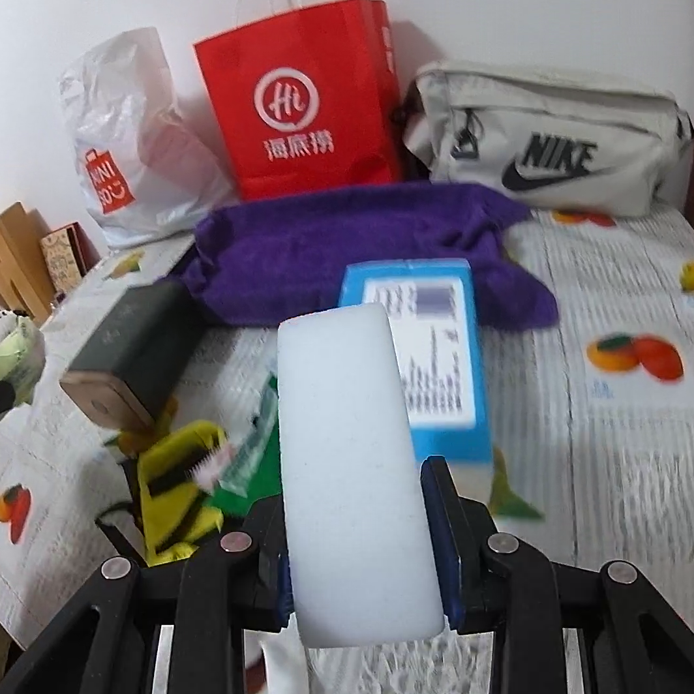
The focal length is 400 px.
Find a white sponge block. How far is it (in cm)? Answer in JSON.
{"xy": [362, 572], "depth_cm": 7.6}
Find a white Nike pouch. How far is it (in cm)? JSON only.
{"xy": [555, 139], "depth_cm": 36.5}
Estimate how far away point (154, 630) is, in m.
0.061
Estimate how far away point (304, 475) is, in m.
0.088
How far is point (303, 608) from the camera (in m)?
0.072
